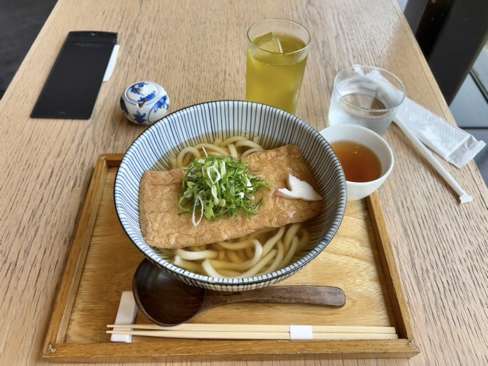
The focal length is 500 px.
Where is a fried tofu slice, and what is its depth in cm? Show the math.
Position in the image: (224, 226)
Edge pixels: (141, 222), (315, 183)
Span in the image = √((315 - 141)² + (222 - 183)²) = 178 px
Actual span ≈ 15.0 cm
Distance from the camera = focal length × actual span / span in the image = 500 × 15.0 / 178 = 42.1 cm
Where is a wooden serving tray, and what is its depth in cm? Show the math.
Position in the image: (120, 260)
Edge pixels: (59, 291), (402, 296)
Span in the image = √((402 - 59)² + (296 - 291)²) = 343 px
Actual span ≈ 27.1 cm
Distance from the camera = focal length × actual span / span in the image = 500 × 27.1 / 343 = 39.5 cm
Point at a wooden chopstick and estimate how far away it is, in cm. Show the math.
Position in the image: (255, 332)
Edge pixels: (107, 332), (397, 336)
Span in the image = √((397 - 107)² + (336 - 332)²) = 290 px
Actual span ≈ 21.9 cm
Distance from the camera = focal length × actual span / span in the image = 500 × 21.9 / 290 = 37.8 cm
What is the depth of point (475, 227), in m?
0.451
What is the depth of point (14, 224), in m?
0.443
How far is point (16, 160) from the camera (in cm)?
49.0
